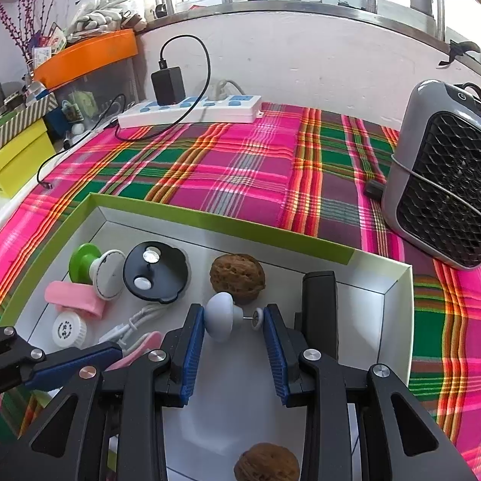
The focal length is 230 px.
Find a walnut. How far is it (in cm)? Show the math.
Location: (238, 277)
Edges: (213, 262), (262, 291)
Size in pixels = √((262 - 213)² + (291 - 262)²) = 57 px
Physical size ≈ 3.1 cm
Depth = focal length × physical size / size in pixels = 230 × 3.1 / 57 = 12.5 cm
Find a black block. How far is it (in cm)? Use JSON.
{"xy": [320, 301], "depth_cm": 10.7}
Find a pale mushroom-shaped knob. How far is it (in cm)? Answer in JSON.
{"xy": [220, 318], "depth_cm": 10.6}
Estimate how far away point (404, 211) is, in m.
0.134
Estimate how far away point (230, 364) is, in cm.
11.7
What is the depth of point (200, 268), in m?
0.156
